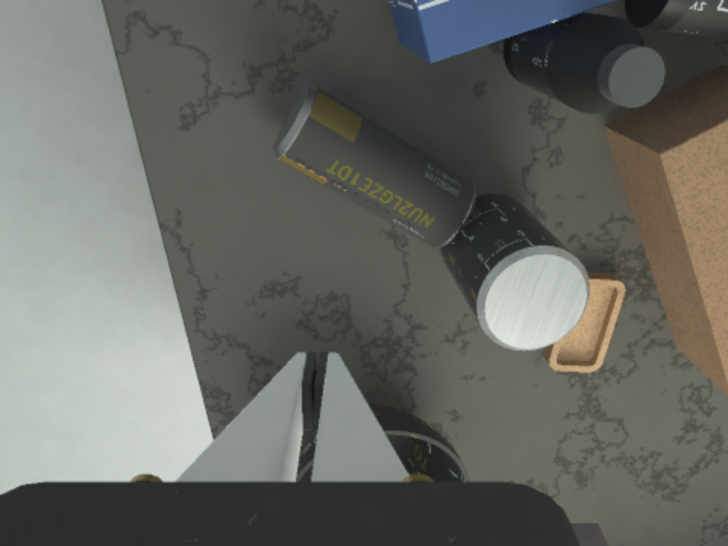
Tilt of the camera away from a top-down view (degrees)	26
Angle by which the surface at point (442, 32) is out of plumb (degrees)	90
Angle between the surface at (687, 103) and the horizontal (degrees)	90
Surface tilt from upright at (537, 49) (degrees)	0
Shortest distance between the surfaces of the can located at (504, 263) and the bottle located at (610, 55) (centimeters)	7.9
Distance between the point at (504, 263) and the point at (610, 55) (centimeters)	13.0
